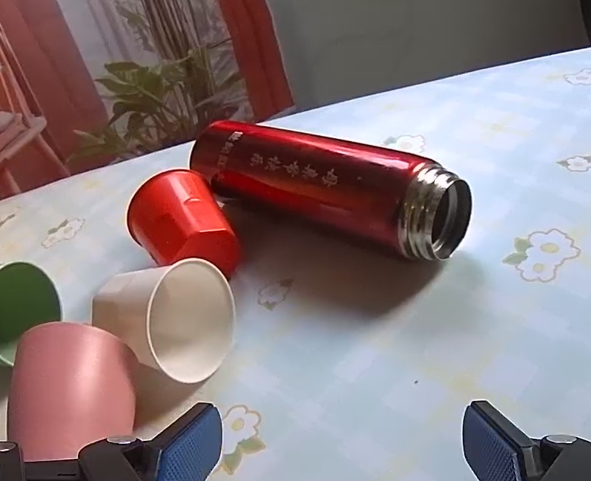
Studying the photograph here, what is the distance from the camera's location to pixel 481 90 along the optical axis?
46.8 centimetres

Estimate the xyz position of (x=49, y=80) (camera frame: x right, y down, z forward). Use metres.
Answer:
(-0.447, -0.293, 0.907)

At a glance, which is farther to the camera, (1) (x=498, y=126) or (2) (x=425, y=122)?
(2) (x=425, y=122)

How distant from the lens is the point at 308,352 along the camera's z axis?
11.65 inches

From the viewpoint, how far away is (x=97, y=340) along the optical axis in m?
0.263

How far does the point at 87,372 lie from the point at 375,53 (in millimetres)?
1316

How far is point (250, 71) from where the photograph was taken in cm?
111.5

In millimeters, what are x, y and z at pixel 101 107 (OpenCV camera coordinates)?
(-369, -254, 986)

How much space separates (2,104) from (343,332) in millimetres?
846

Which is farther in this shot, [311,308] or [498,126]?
[498,126]

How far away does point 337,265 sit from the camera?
0.342m

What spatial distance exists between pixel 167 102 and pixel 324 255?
802 millimetres

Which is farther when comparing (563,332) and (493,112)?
(493,112)

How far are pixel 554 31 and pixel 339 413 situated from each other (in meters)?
1.412

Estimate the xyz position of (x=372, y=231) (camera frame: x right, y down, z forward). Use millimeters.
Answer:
(42, -5, 306)

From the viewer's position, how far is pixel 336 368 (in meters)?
0.282

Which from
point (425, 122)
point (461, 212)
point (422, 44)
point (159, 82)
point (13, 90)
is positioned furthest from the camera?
point (422, 44)

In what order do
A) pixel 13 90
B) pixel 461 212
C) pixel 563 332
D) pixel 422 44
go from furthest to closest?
pixel 422 44 → pixel 13 90 → pixel 461 212 → pixel 563 332

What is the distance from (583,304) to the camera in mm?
262

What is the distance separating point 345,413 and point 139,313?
0.375 feet

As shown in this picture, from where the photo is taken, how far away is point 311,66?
56.05 inches

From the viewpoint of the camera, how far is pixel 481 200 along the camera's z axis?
0.350m

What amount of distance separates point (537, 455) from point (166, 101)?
1.053m
